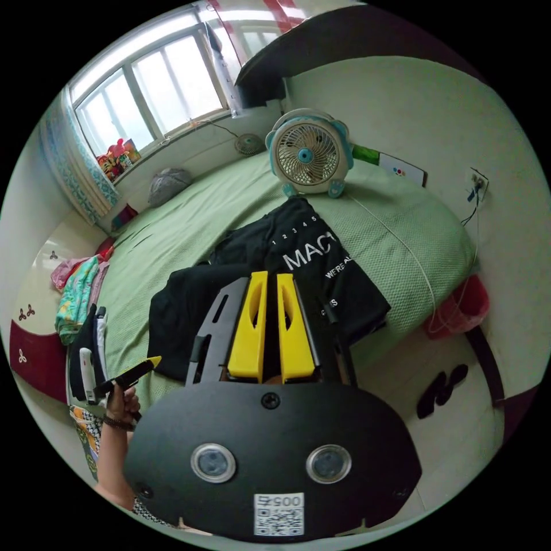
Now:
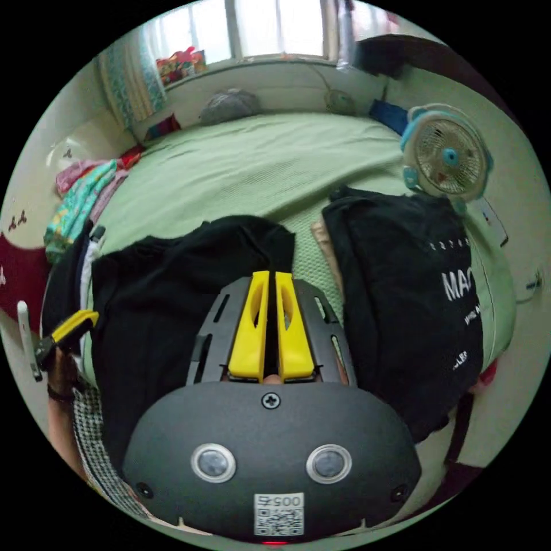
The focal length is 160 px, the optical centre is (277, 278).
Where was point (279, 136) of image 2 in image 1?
[203, 203]
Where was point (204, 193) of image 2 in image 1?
[161, 268]
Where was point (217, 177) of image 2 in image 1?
[166, 254]
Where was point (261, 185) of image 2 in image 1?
[190, 251]
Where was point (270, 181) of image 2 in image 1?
[194, 246]
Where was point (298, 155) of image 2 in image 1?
[211, 218]
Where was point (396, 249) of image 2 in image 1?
[242, 260]
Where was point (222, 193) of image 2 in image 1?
[170, 264]
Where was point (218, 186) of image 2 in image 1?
[168, 261]
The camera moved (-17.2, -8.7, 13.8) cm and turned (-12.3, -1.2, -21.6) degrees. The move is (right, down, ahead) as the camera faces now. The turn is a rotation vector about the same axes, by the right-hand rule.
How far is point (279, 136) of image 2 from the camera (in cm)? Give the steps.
Match in image 1: (203, 203)
Lens distortion: too large to triangulate
Depth by eye ≈ 45.5 cm
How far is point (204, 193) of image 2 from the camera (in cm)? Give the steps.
Match in image 1: (161, 268)
Lens distortion: too large to triangulate
Depth by eye ≈ 31.4 cm
